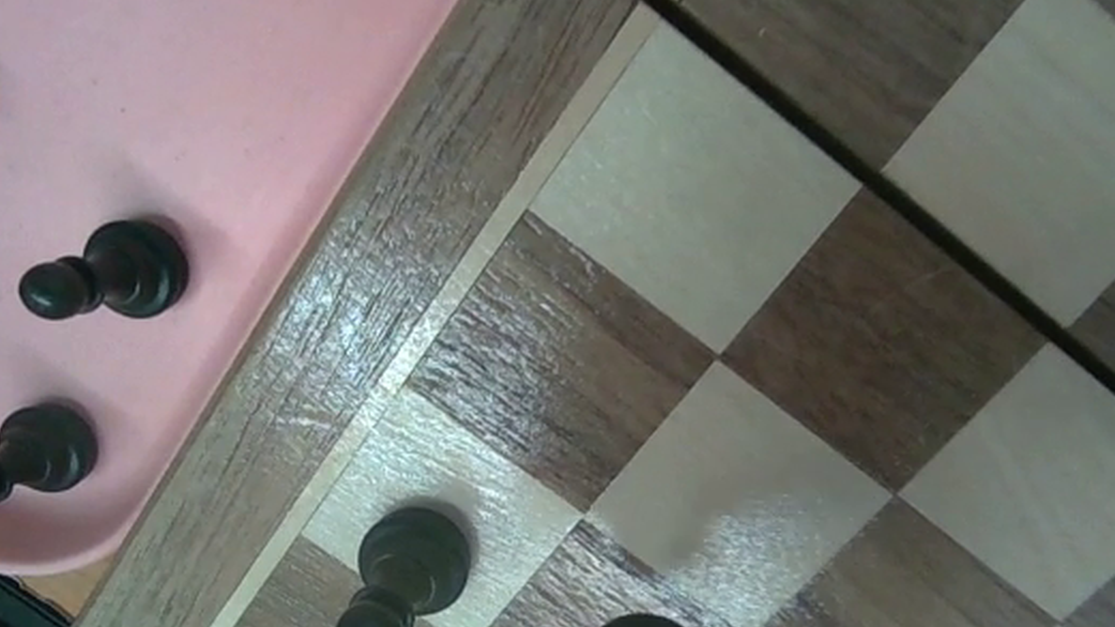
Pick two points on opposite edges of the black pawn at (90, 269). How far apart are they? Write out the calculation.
Physical size ≈ 2.2 cm
Edges: (28, 269), (187, 269)
Size in the image = 187 - 28 = 159 px
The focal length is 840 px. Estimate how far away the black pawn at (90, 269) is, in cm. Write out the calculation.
Distance from the camera = focal length * physical size / size in the image = 840 * 2.2 / 159 = 11.6 cm
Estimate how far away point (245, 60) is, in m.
0.12
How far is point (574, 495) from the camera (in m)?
0.12
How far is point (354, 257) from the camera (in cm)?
10.9
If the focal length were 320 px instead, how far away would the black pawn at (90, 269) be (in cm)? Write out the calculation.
Distance from the camera = focal length * physical size / size in the image = 320 * 2.2 / 159 = 4.4 cm
